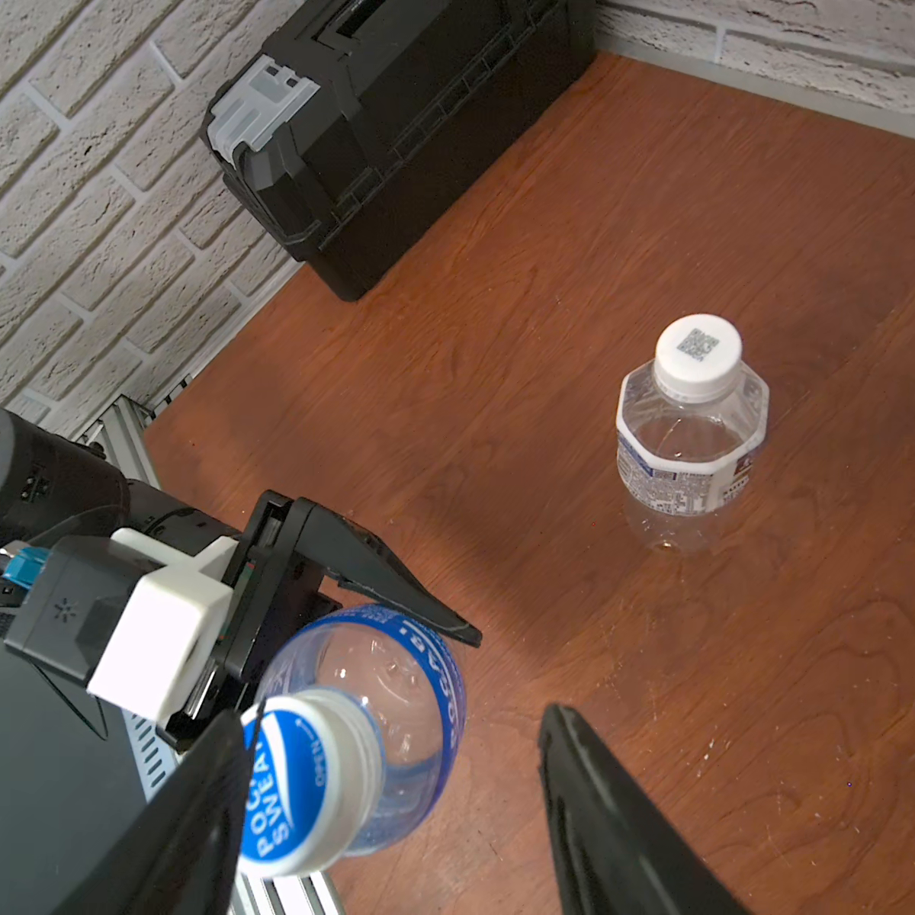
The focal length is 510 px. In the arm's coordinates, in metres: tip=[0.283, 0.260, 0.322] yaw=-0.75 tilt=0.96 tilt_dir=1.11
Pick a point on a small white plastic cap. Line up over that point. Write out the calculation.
Small white plastic cap: at (696, 357)
Where the gripper would land: (571, 719)
Gap right in the image: about 0.084 m
Gap up in the image: about 0.124 m
Image right, in the arm's axes = (cos(yaw), sin(yaw)) = (cos(-0.75), sin(-0.75)) = (0.732, -0.682)
Image up, in the arm's axes = (-sin(yaw), cos(yaw)) = (0.682, 0.732)
Move = gap right * image right + gap up * image up = 0.084 * (0.732, -0.682) + 0.124 * (0.682, 0.732) = (0.146, 0.033) m
New position = tip + move = (0.283, 0.260) + (0.146, 0.033) = (0.429, 0.293) m
Distance to move = sqrt(0.146^2 + 0.033^2) = 0.150 m
Lined up before moving (within 0.02 m)? 0.150 >= 0.02, so no
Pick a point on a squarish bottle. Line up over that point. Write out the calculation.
Squarish bottle: at (691, 402)
Where the gripper would land: (571, 719)
Gap right in the image: about 0.082 m
Gap up in the image: about 0.113 m
Image right, in the arm's axes = (cos(yaw), sin(yaw)) = (cos(-0.75), sin(-0.75)) = (0.732, -0.682)
Image up, in the arm's axes = (-sin(yaw), cos(yaw)) = (0.682, 0.732)
Move = gap right * image right + gap up * image up = 0.082 * (0.732, -0.682) + 0.113 * (0.682, 0.732) = (0.137, 0.027) m
New position = tip + move = (0.283, 0.260) + (0.137, 0.027) = (0.420, 0.287) m
Distance to move = sqrt(0.137^2 + 0.027^2) = 0.140 m
Lined up before moving (within 0.02 m)? 0.140 >= 0.02, so no
